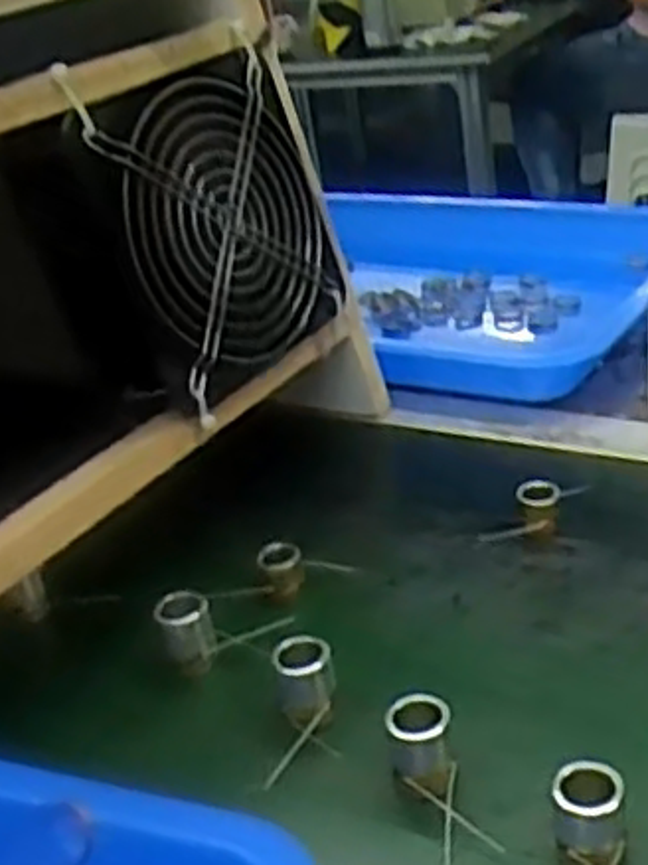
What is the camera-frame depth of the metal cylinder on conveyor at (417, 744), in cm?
41.7
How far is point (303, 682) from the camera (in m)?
0.442
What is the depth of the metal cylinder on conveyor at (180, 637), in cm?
49.2
